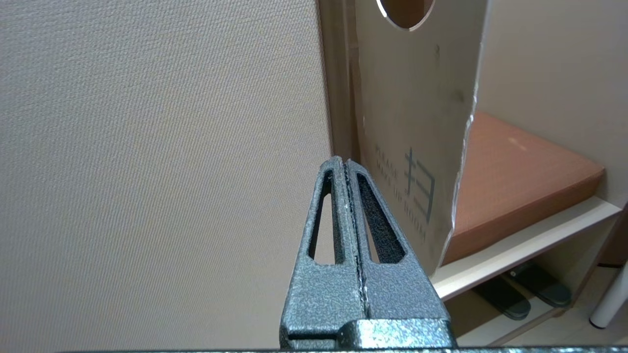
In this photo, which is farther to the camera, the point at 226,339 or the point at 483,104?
the point at 483,104

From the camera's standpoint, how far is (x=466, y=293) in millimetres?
993

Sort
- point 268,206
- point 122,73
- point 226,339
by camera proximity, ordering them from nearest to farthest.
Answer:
1. point 122,73
2. point 268,206
3. point 226,339

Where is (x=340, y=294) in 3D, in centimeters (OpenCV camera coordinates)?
(0.6, 2.6, 7.2)

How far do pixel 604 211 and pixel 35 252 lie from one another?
3.336ft

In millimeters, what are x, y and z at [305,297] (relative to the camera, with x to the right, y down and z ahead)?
(-2, 26, 72)

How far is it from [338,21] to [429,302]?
0.156 meters

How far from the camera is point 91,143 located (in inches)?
6.64

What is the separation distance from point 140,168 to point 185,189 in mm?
29

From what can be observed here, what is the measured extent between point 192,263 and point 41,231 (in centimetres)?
8.9

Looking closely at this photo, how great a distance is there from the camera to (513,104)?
0.922 m

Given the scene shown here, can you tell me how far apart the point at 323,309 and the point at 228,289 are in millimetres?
208

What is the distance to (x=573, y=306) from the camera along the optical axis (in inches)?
39.36

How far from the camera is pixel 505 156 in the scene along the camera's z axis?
0.807m

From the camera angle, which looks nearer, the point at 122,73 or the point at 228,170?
the point at 122,73

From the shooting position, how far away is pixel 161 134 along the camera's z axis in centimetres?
18.1

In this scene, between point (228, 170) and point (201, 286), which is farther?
point (201, 286)

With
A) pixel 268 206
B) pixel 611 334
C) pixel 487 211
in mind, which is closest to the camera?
pixel 268 206

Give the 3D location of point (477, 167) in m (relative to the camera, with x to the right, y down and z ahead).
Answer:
(0.401, -0.032, 0.781)

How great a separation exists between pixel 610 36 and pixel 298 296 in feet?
3.018

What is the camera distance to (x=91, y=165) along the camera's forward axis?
17.4 centimetres

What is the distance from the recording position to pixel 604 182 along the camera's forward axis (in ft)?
2.497

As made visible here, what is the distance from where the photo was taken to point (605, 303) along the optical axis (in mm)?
895
